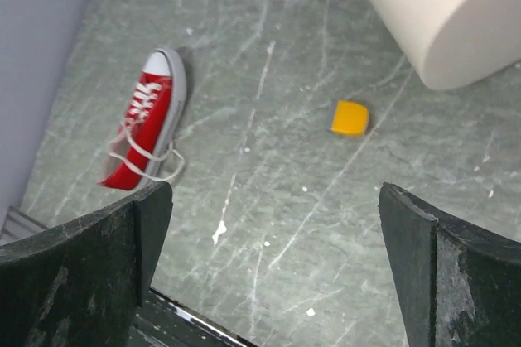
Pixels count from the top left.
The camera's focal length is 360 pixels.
Operator: A point one quarter of the way from the small yellow block located at <348, 113> toward the red sneaker lies on which side of the small yellow block located at <348, 113>, left or right?
Robot: left
Operator: If this photo were flipped top-to-bottom, which side of the small yellow block located at <348, 113> would the red sneaker be on: left or right?
Robot: left
